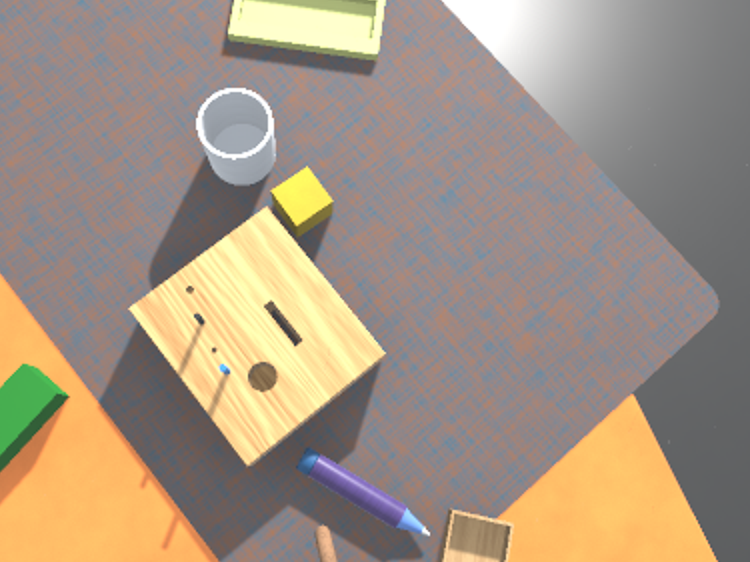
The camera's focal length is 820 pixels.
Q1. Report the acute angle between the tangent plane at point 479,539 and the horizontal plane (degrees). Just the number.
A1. 0

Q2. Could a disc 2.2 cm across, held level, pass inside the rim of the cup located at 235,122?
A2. yes

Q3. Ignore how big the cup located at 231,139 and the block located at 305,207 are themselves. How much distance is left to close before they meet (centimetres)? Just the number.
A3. 2.1

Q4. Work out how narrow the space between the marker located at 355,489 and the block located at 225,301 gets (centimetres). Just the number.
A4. 1.5

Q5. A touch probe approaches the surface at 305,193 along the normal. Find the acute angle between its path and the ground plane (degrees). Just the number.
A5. 90

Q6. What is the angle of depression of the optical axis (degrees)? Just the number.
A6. 77

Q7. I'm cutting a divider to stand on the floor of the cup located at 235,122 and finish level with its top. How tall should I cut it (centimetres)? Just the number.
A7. 5.6

